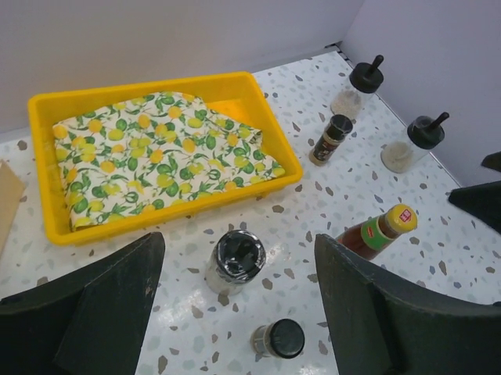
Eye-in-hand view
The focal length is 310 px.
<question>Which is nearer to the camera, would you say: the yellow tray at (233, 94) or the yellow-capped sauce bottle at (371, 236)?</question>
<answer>the yellow-capped sauce bottle</answer>
